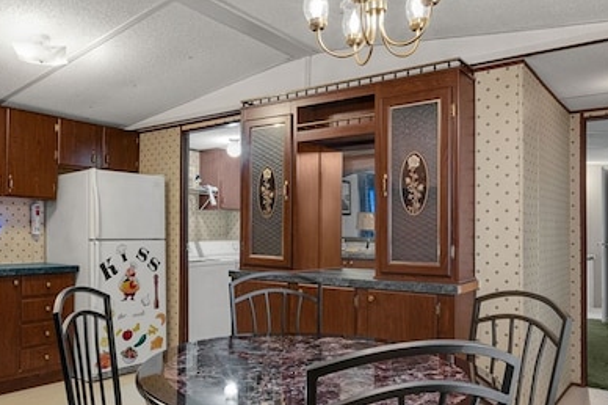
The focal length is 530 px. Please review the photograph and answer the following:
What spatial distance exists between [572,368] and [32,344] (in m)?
4.41

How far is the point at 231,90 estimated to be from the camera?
4495 millimetres

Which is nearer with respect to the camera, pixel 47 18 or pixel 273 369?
pixel 273 369

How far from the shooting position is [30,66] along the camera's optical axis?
11.5ft

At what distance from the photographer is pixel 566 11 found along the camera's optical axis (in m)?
2.98

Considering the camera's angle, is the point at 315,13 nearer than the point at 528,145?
Yes

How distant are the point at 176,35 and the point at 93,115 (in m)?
1.68

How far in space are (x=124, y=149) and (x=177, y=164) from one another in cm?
60

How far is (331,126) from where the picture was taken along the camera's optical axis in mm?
3849

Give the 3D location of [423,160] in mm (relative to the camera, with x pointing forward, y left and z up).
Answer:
(3329, -698, 239)

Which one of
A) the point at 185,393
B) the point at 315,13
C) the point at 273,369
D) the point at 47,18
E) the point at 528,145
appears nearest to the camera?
the point at 185,393

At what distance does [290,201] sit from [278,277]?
1185 mm

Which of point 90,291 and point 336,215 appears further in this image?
point 336,215

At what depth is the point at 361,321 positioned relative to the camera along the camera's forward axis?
132 inches

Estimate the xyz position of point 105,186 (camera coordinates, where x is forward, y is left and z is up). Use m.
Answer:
(4.37, 1.68, 0.14)

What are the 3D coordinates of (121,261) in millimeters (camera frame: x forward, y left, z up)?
(4417, 1572, -503)

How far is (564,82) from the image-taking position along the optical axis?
12.6ft

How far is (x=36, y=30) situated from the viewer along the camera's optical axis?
118 inches

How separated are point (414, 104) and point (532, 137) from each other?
0.75 m

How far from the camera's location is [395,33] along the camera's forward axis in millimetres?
3402

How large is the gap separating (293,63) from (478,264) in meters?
1.98

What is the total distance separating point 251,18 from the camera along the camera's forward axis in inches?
127

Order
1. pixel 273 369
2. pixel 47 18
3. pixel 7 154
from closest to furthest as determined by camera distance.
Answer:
pixel 273 369, pixel 47 18, pixel 7 154
